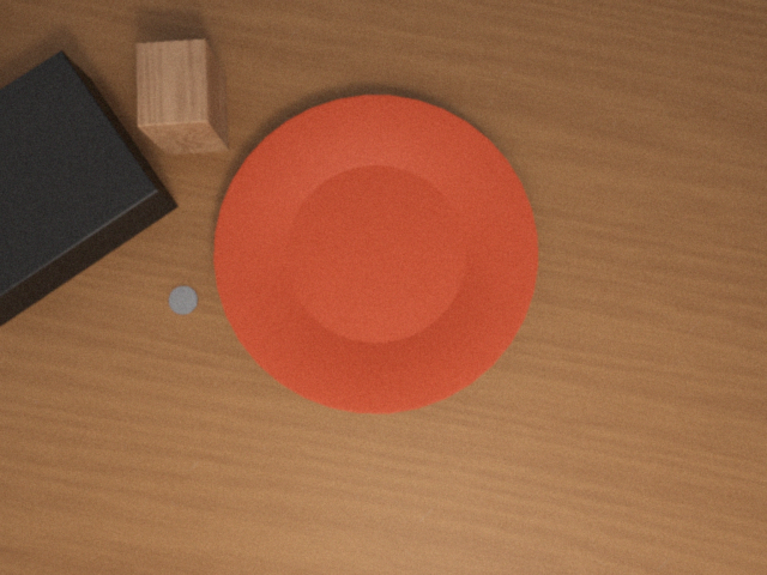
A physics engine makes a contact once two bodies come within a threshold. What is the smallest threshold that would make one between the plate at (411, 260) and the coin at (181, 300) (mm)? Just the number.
24
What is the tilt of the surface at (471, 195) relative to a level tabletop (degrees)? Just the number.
18
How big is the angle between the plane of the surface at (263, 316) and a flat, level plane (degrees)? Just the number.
14
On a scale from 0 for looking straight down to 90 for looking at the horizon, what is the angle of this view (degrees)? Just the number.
7
